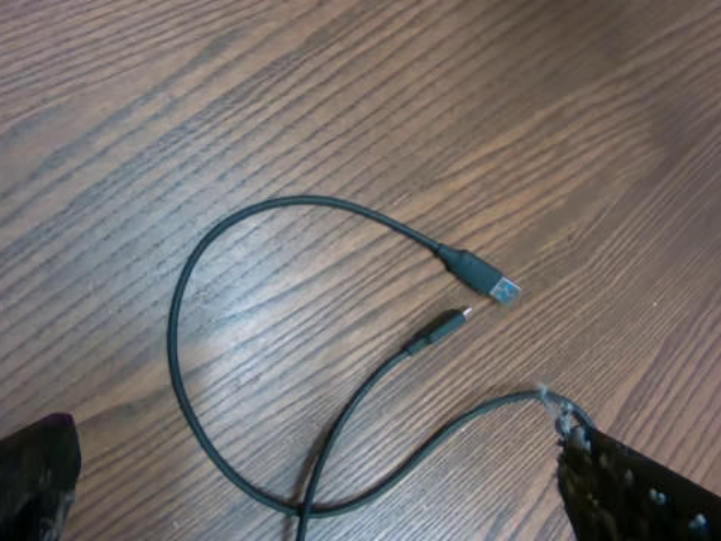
Taking the point at [526, 78] as the closer one, how much farther is the point at [711, 30]? Measure in inches.
Around 2.9 inches
Is the point at [185, 126] at a shallower depth than the point at [66, 332]? Yes or no?
No
Give me the depth of the point at [467, 371]. Measure in inches.
Around 10.4 inches
Say whether the point at [469, 502] is located less than 20 inches from the camera that shot this. Yes or no?
Yes
Distance, the point at [469, 502] to the point at [526, 78]? Measure in inches.
Around 9.8 inches
the depth at the point at [371, 457]? Measure in inches.
Around 9.3 inches
